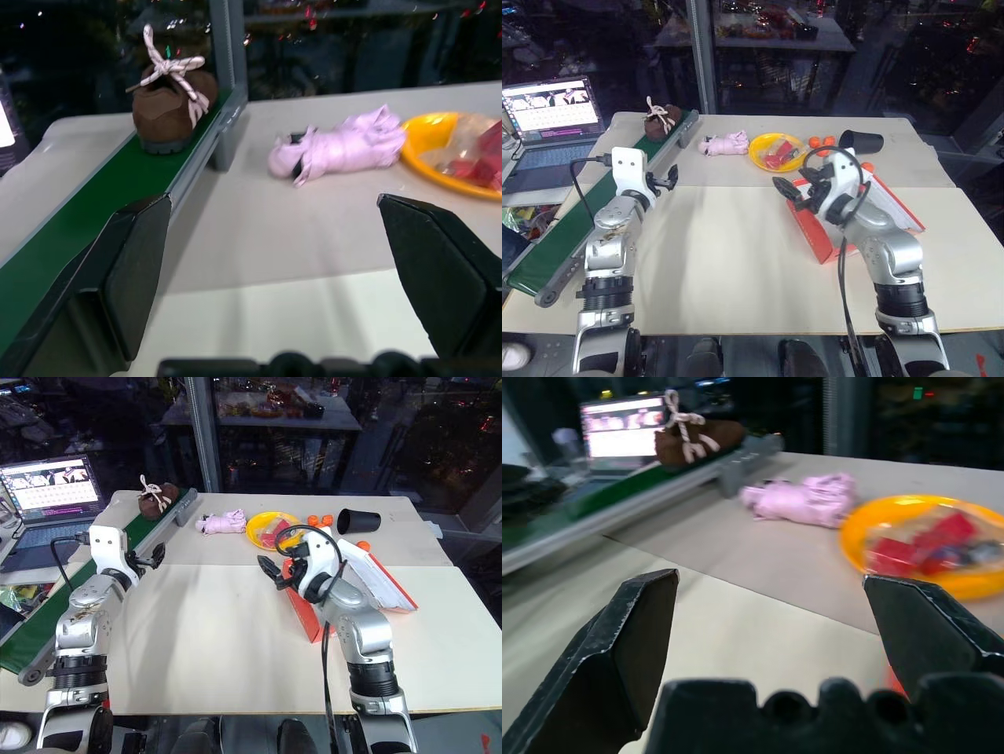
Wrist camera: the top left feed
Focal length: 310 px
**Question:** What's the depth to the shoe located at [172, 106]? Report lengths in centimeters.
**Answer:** Somewhere near 29.3 cm.

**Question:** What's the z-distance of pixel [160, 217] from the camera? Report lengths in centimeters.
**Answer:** It's about 9.3 cm away.

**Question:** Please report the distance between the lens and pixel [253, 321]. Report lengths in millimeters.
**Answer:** Somewhere near 235 mm.

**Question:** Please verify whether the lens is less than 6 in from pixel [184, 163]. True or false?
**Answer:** False

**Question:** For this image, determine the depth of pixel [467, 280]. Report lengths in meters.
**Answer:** Maybe 0.063 m.

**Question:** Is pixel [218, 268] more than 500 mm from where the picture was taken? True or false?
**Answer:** False

